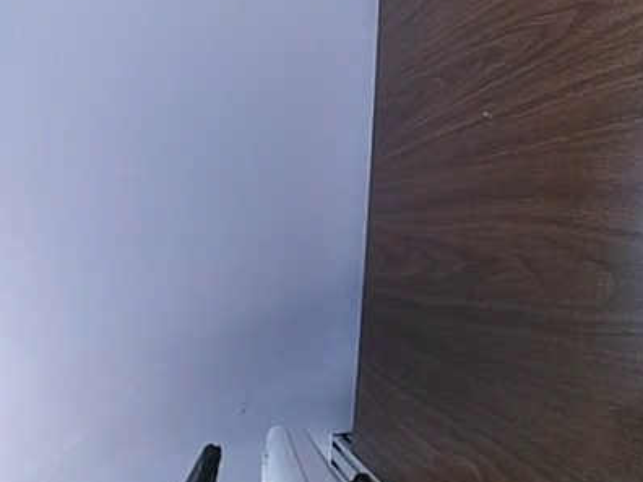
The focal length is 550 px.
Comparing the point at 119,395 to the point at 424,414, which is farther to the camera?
the point at 119,395

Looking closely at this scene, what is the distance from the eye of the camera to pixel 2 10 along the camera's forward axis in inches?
25.16

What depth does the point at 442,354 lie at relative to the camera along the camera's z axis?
0.52m

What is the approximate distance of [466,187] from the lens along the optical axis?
502mm

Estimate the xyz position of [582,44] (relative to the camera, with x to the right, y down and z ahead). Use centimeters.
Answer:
(18.9, -14.4, 35.4)

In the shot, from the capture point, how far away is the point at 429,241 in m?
0.57

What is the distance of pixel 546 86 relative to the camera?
1.291 feet

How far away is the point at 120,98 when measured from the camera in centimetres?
69.2

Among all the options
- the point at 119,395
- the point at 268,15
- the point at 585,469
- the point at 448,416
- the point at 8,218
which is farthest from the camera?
the point at 268,15

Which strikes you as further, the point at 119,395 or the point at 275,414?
the point at 275,414

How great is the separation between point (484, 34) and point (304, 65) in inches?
13.19

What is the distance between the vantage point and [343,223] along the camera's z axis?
0.78 meters

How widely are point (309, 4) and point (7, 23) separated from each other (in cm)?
43.7

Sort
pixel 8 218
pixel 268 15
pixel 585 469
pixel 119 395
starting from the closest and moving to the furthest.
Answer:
pixel 585 469 → pixel 8 218 → pixel 119 395 → pixel 268 15

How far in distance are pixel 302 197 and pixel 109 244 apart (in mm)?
270

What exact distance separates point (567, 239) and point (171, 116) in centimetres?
53.7

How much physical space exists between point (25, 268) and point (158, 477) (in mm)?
345

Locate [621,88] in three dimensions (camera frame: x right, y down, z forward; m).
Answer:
(0.197, -0.102, 0.318)

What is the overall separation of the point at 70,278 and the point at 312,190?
0.35 meters

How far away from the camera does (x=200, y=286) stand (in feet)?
2.38

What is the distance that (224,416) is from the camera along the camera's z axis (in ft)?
2.42

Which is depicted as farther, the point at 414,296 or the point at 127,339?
the point at 127,339

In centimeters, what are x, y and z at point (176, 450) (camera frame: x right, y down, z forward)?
(-20.5, 29.3, 71.9)
